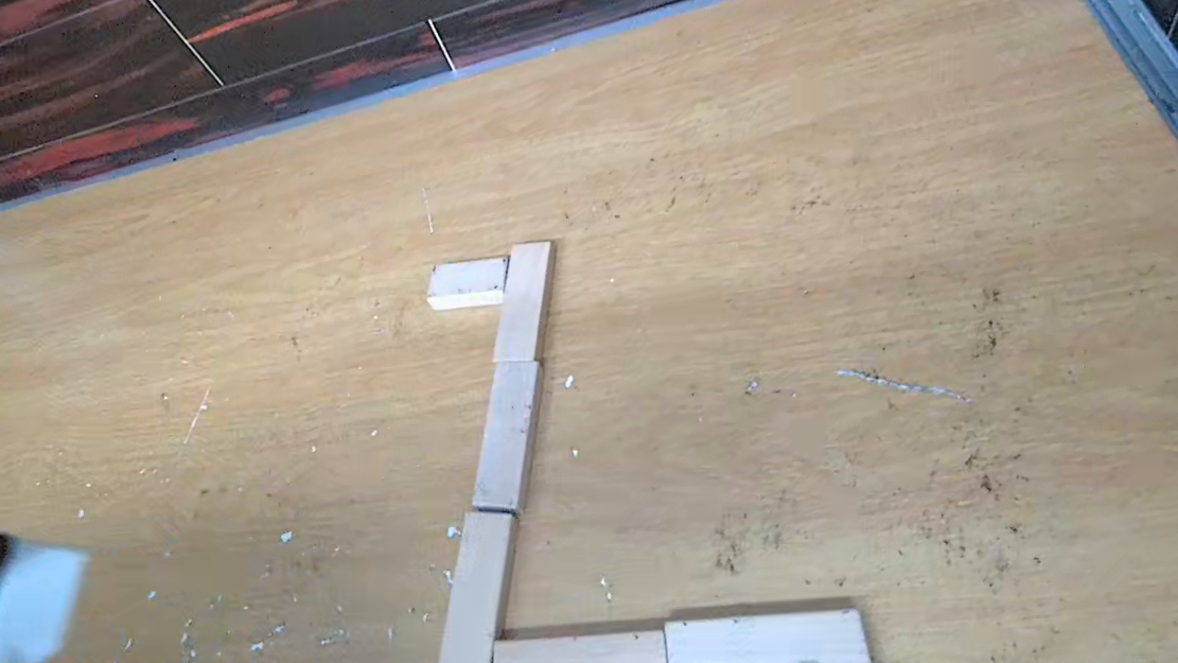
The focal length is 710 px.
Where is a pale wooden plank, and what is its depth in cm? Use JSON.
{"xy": [516, 377], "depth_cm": 45.3}
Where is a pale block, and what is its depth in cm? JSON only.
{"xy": [728, 656], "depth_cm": 33.4}
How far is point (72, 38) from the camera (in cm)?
64.8
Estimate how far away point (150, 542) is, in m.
0.499
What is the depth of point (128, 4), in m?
0.621
